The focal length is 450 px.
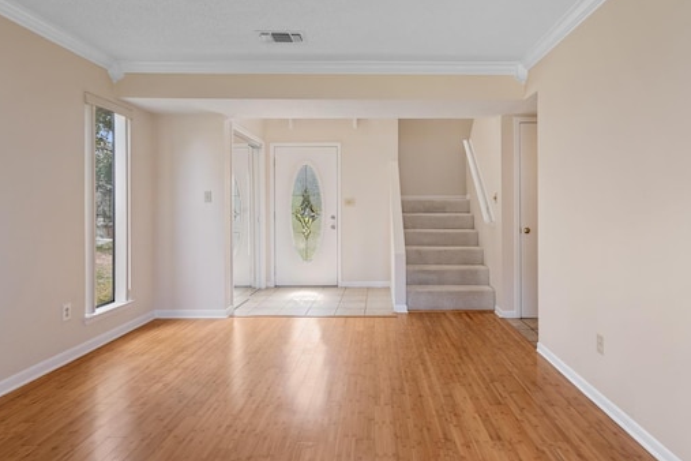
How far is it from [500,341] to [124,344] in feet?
10.7

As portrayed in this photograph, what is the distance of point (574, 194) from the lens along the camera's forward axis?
2890mm

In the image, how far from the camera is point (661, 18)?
1924 mm

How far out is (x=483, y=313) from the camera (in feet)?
16.1

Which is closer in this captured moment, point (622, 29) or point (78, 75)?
point (622, 29)

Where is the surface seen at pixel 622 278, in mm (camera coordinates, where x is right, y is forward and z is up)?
(1491, 2325, -260)

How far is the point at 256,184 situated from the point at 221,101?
2555mm

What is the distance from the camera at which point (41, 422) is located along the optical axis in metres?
2.67

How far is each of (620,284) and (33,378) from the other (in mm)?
3788

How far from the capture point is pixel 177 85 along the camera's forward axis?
4017 mm

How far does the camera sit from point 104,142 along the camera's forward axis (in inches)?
161

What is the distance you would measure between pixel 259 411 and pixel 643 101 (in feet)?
8.72

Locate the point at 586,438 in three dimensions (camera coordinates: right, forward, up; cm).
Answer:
(124, 226, -106)

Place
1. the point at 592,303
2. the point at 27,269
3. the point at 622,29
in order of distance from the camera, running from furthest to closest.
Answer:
the point at 27,269
the point at 592,303
the point at 622,29

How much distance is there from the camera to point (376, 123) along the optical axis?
6.48 m

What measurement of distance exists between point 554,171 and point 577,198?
45 centimetres

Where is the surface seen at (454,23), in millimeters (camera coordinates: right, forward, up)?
(748, 2954, 1413)

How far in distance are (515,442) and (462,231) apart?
12.6 ft

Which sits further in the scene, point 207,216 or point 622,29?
point 207,216

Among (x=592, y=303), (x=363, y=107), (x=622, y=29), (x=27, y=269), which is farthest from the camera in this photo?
(x=363, y=107)

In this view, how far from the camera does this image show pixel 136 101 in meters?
4.18

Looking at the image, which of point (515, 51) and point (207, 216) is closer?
point (515, 51)

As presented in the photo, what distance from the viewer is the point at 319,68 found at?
3.86 m
